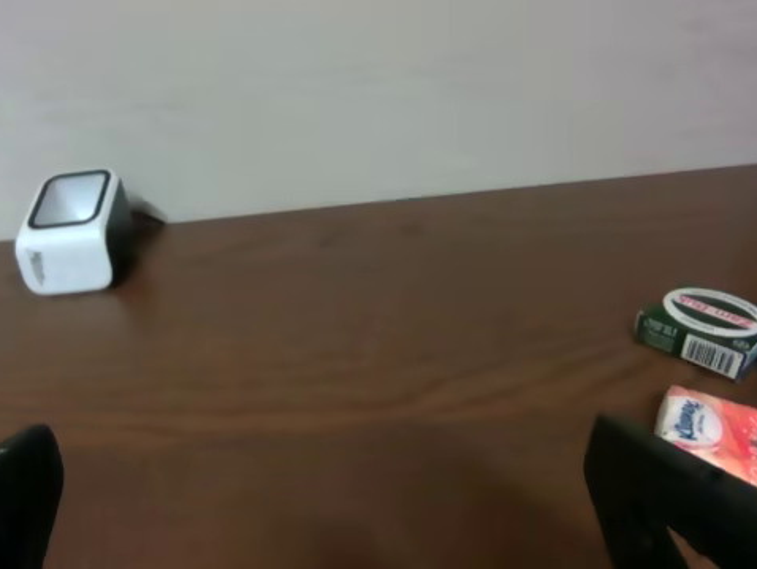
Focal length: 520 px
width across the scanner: 0.11 m.
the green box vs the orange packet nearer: The orange packet.
